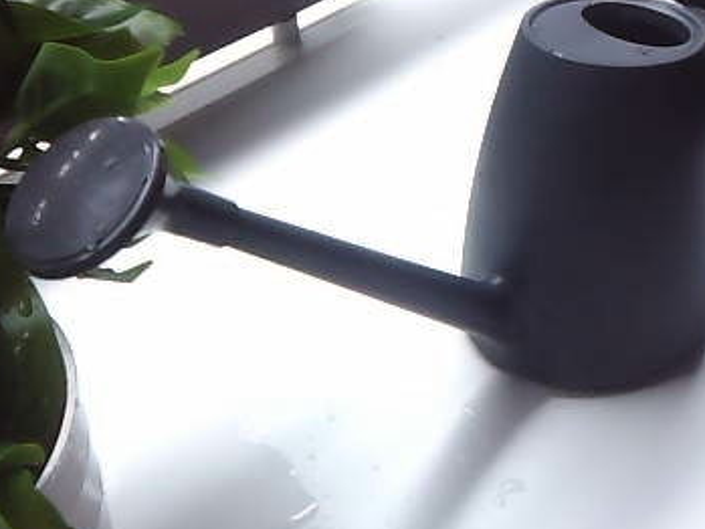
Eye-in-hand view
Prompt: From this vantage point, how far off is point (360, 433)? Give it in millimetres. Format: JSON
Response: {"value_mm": 462}

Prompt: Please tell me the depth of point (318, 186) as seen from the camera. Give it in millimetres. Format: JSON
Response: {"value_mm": 616}

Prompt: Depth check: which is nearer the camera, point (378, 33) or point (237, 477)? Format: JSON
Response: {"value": "point (237, 477)"}

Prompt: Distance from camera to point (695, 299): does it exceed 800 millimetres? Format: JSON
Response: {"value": false}

